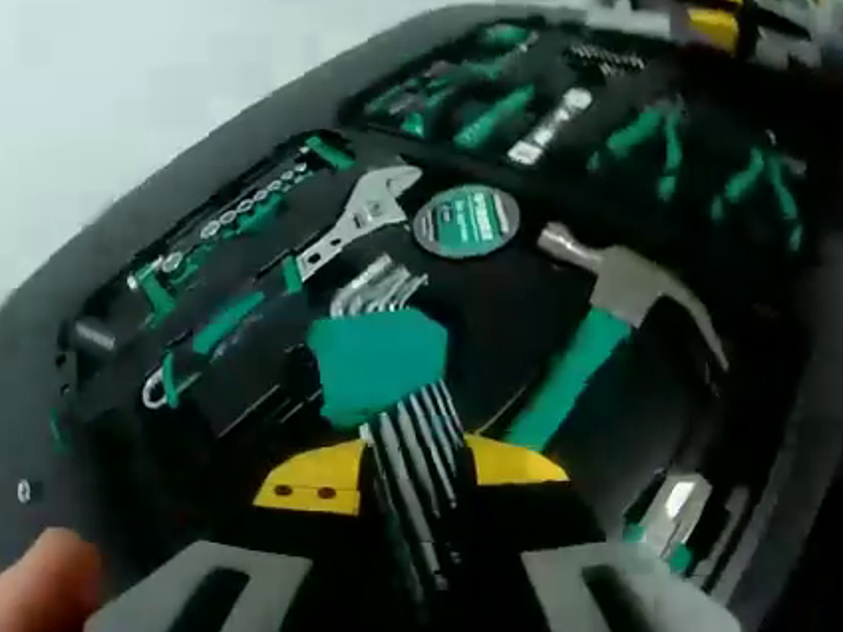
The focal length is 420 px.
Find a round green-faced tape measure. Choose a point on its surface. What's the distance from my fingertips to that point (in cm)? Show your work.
Where the fingertips would meet: at (399, 418), depth ≈ 12.4 cm
Round green-faced tape measure: at (468, 221), depth ≈ 21.5 cm
Forward = object depth - fingertip depth = 21.5 - 12.4 = 9.1 cm
Right of the fingertips ≈ 3.4 cm
Down from the fingertips ≈ -6.8 cm
Straight-line distance = sqrt(forward^2 + right^2 + down^2) = sqrt(9.1^2 + 3.4^2 + (-6.8)^2) = 11.9 cm
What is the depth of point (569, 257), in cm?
18.6
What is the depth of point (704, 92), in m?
0.276
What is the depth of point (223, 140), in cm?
47.2
